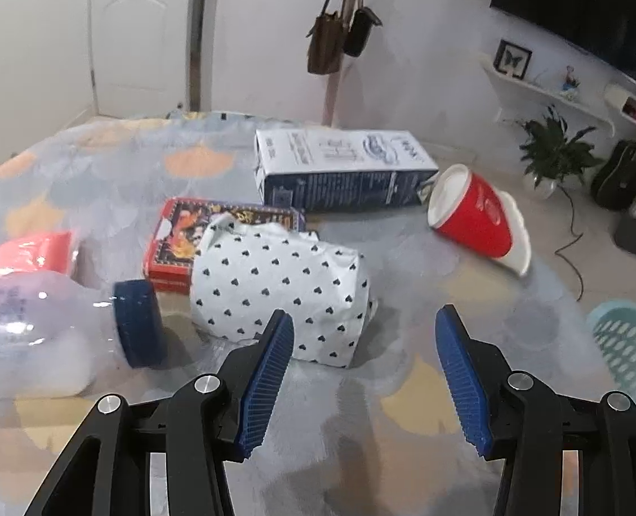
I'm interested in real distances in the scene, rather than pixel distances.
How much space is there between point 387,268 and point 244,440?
0.543 feet

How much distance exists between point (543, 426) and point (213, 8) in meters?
1.833

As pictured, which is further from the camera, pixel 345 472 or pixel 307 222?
pixel 307 222

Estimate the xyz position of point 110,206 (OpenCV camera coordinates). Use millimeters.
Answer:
(-151, -33, 215)

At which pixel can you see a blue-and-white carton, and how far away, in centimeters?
[338,178], 22.1 centimeters

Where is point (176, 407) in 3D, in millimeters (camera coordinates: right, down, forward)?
(-34, 35, 71)

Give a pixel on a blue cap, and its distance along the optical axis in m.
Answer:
[138, 324], 0.128 m

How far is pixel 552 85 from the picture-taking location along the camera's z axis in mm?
1353

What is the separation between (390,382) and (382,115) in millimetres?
1720

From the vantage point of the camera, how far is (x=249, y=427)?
73 mm

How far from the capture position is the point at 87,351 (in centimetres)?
13.7

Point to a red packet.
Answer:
(30, 251)

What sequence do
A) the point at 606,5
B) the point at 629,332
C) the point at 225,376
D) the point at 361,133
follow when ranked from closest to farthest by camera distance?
1. the point at 225,376
2. the point at 361,133
3. the point at 629,332
4. the point at 606,5

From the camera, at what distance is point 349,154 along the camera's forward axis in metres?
0.236

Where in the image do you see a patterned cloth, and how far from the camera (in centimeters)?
[83, 161], 23.8 centimeters

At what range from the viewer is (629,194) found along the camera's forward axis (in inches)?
63.54

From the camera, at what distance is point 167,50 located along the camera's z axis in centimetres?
138.0

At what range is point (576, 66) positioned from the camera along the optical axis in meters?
1.248

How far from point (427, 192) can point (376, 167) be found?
0.184ft

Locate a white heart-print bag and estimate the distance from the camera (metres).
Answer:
(281,285), 0.160 metres

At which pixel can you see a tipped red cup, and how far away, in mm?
[472,218], 216 mm

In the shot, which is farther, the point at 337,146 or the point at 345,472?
the point at 337,146

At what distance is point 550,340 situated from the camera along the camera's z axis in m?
0.192
